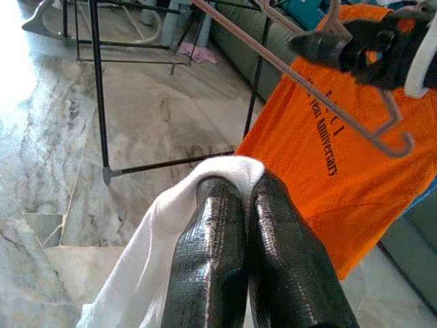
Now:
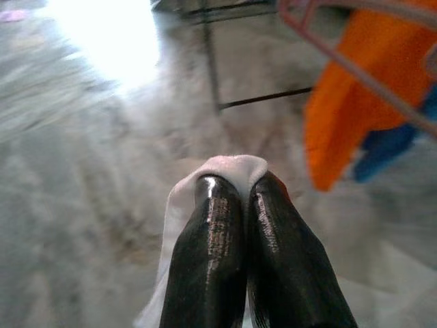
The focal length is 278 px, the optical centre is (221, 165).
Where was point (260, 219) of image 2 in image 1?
on the gripper
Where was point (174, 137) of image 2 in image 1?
[45, 214]
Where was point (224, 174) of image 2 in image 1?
moved
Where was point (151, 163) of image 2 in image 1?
[4, 257]
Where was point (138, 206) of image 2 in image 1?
out of view
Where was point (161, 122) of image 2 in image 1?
[25, 191]
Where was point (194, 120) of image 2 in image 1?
[75, 189]
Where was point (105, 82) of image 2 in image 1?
out of view
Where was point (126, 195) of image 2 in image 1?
out of view
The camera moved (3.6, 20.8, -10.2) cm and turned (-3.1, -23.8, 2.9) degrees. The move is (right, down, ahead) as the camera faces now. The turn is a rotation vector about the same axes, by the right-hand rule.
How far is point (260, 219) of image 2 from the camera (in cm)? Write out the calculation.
Same point in image 1: it moves with the camera, so can't triangulate
Depth by eye ~ 6.9 cm
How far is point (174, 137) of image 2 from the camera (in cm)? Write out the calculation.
Same point in image 1: (45, 214)
Lens distortion: small
Corrected for the turn = (45, 214) rotated by (3.1, 23.8, -2.9) degrees = (182, 197)
Parallax in y = 197 - 137 = 60 px
Pixels from centre = 197 - 165 = 32 px
Depth = (focal length * move down - pixels from centre * move ahead) / parallax = (278 * 20.8 - 32 * (-10.2)) / 60 = (5782.4 - (-326.4)) / 60 = 6108.8 / 60 = 101.8 cm
